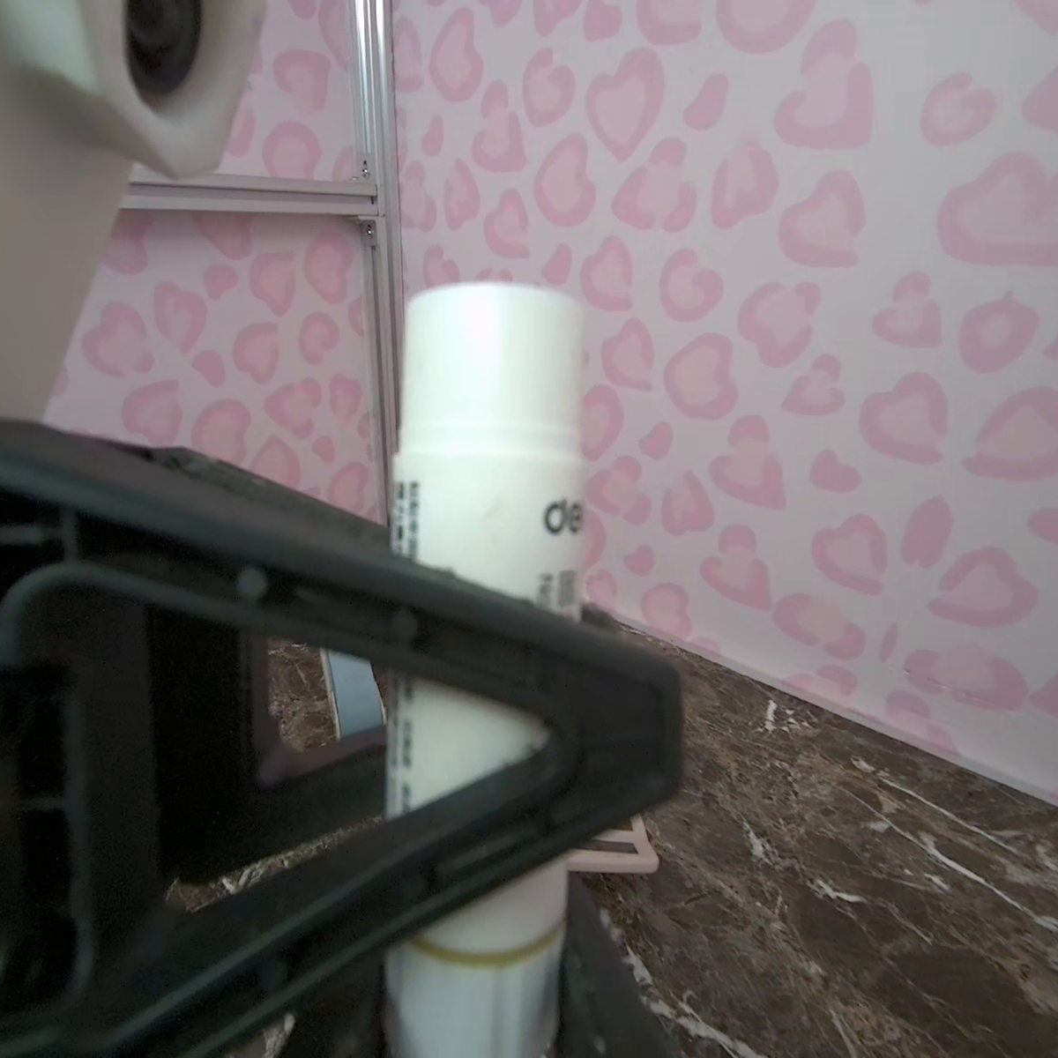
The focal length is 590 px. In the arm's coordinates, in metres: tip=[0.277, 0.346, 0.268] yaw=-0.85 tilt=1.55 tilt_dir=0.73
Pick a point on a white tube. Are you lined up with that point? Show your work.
White tube: pixel (487, 475)
Where the gripper would land, going straight down: (461, 870)
Offset right in the picture ≈ 0.005 m
Offset up in the picture ≈ 0.002 m
Picture right, in the arm's axes = (cos(yaw), sin(yaw)) = (cos(-0.85), sin(-0.85)) = (0.660, -0.751)
Picture up, in the arm's axes = (-sin(yaw), cos(yaw)) = (0.751, 0.660)
Move = offset right × picture right + offset up × picture up = 0.005 × (0.660, -0.751) + 0.002 × (0.751, 0.660) = (0.005, -0.002) m
New position = tip + move = (0.277, 0.346) + (0.005, -0.002) = (0.282, 0.344) m
Distance to move = √(0.005² + (-0.002)²) = 0.005 m
Lined up (within 0.02 m)? 0.005 < 0.02, so yes
